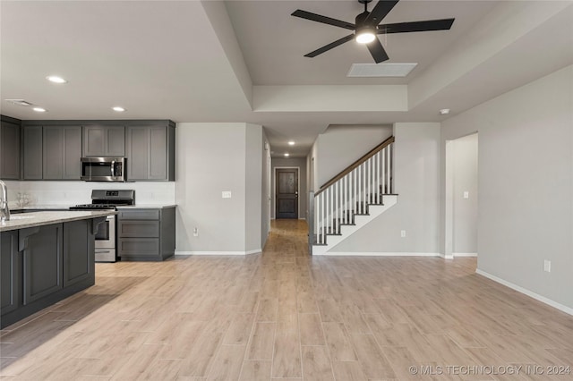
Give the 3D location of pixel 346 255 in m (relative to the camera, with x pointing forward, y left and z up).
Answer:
(5.52, -1.12, -1.20)

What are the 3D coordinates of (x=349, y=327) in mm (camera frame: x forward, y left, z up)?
(2602, -552, -1202)

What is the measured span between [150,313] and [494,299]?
3.68m

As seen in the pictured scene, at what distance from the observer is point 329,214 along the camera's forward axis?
615 cm

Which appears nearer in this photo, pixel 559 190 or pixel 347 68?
pixel 559 190

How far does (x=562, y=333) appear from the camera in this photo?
8.26 ft

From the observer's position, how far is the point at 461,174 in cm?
539

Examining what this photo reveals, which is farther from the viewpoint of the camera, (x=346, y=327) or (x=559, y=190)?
(x=559, y=190)

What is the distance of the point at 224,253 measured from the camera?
5.53 metres

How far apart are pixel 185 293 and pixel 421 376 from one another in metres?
2.57

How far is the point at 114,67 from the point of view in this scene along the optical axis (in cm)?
297

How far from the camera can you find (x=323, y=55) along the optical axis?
11.8 feet

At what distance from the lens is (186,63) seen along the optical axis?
2.86m

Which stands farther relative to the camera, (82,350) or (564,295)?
(564,295)

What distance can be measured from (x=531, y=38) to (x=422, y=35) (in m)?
1.00

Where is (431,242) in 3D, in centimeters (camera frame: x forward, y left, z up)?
(554, -271, -97)

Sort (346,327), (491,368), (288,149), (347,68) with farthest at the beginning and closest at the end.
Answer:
(288,149) > (347,68) > (346,327) > (491,368)

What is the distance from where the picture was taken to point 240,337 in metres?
2.43

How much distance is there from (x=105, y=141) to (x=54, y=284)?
3.01 m

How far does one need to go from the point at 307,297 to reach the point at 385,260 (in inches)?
90.8

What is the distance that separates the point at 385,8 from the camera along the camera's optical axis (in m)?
2.08

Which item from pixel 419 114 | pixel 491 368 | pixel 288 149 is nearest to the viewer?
pixel 491 368

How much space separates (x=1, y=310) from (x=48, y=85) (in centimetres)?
248
